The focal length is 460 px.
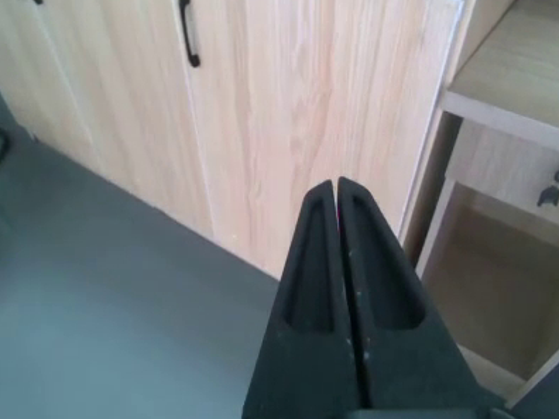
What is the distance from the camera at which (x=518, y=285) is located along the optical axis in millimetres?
1022

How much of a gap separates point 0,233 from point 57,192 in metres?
0.171

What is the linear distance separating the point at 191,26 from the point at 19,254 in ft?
2.535

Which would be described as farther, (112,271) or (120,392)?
(112,271)

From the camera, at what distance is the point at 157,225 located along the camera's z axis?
1.207 metres

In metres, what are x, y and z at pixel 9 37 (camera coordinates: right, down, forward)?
(-0.598, -0.382, 1.040)

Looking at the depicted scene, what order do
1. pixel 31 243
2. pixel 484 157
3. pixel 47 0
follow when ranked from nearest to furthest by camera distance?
pixel 484 157, pixel 47 0, pixel 31 243

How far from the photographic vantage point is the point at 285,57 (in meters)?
0.660

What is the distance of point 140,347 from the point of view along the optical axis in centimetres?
100.4

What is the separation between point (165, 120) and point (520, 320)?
0.846 metres

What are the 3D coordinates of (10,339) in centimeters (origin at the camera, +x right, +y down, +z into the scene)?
(-58.7, 28.6, 101.7)

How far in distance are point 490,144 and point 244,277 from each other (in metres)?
0.682

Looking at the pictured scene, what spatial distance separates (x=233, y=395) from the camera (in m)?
0.938

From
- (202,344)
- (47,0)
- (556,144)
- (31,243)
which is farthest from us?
(31,243)

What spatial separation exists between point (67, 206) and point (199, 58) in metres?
0.694

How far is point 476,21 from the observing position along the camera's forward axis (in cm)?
54.2

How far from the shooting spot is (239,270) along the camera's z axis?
1.125m

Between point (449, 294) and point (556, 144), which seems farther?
point (449, 294)

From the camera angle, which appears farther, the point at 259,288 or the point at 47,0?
the point at 259,288

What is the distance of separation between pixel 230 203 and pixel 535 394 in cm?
78.8

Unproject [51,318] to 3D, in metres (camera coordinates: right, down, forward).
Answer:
(-0.511, 0.247, 1.046)

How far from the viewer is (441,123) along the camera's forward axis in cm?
60.5

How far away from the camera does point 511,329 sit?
0.956 m
